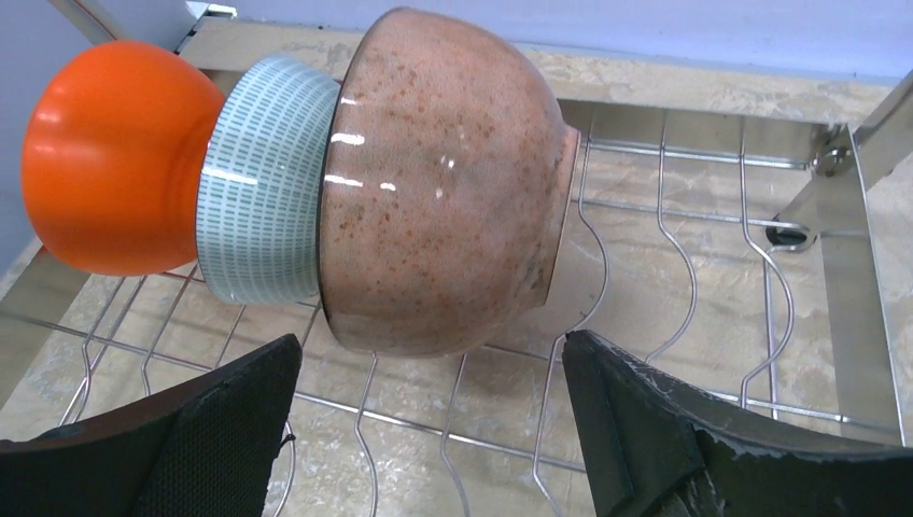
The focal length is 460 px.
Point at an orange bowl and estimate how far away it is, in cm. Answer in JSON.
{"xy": [125, 115], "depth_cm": 18.4}
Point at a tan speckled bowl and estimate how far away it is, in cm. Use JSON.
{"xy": [451, 151], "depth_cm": 12.2}
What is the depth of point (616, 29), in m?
0.349
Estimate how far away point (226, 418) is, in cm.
9.7
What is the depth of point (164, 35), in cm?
43.0
